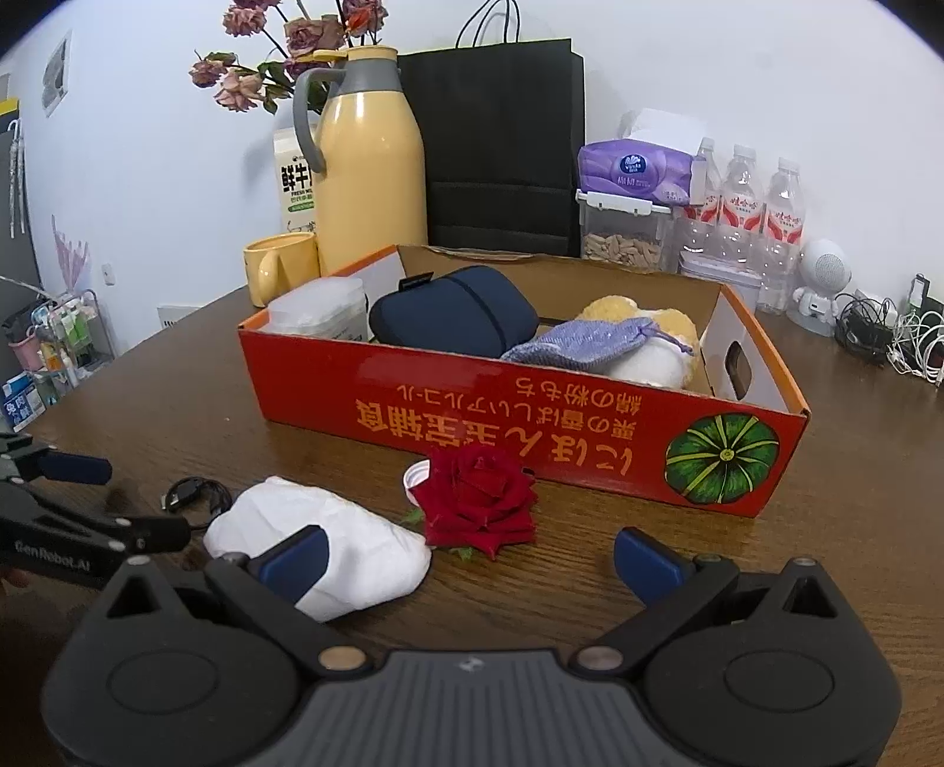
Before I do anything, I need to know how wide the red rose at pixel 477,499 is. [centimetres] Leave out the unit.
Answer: 5.2
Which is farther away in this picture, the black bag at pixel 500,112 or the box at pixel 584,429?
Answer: black bag
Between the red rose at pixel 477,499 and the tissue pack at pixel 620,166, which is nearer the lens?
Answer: red rose
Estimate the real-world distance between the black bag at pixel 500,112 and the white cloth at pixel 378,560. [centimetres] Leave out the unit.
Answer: 52.8
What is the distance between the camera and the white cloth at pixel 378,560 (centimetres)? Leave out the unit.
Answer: 18.2
